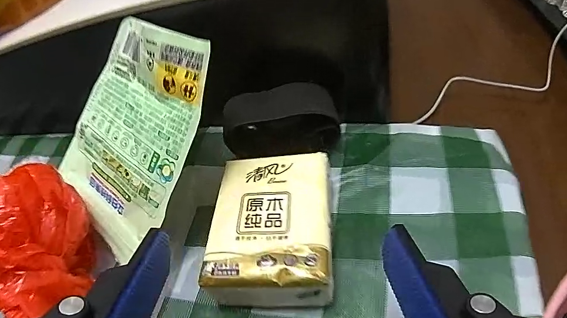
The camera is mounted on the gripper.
Operator: From this vantage point, how far off is the gold tissue pack near 267,255?
Robot: Around 5.5 in
Operator: Let's figure out how wide the gold tissue pack near 267,255 is.
Robot: Around 2.1 in
